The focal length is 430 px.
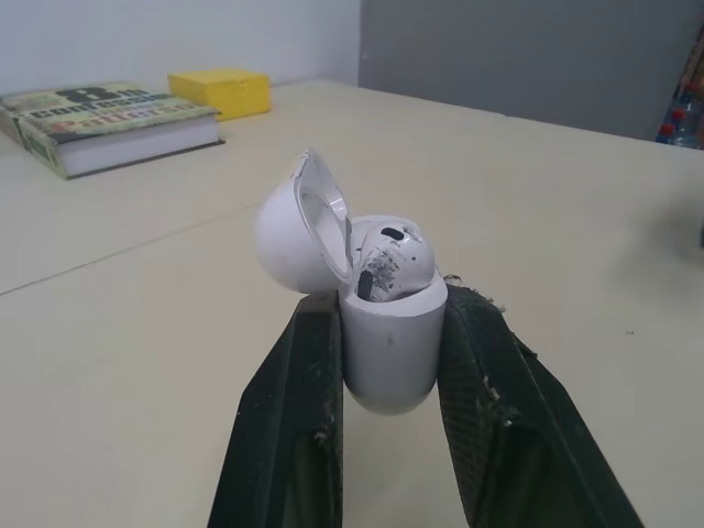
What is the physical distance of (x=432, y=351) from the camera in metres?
0.079

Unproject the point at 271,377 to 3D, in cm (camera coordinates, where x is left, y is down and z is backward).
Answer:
(1.3, 1.7, -6.6)

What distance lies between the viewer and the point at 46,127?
0.400 metres

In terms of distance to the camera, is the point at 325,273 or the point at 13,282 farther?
the point at 13,282

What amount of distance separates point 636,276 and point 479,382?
25.6 cm

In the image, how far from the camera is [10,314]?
0.224m

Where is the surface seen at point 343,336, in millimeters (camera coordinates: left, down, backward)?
(2, 13, -79)

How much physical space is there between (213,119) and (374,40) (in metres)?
0.482

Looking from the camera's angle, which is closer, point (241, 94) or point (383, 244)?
point (383, 244)

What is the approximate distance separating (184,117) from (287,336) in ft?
1.418

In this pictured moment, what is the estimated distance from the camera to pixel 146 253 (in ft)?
0.912

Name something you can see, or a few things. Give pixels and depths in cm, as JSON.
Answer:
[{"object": "white earbud case", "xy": [387, 329], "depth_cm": 7.3}]

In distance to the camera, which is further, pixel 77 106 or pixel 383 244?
pixel 77 106

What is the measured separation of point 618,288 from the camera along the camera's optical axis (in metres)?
0.254

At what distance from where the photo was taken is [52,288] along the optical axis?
24.4 centimetres

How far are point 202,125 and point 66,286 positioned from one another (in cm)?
26.1

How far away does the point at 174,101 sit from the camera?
488 millimetres

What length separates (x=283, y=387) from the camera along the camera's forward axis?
64mm
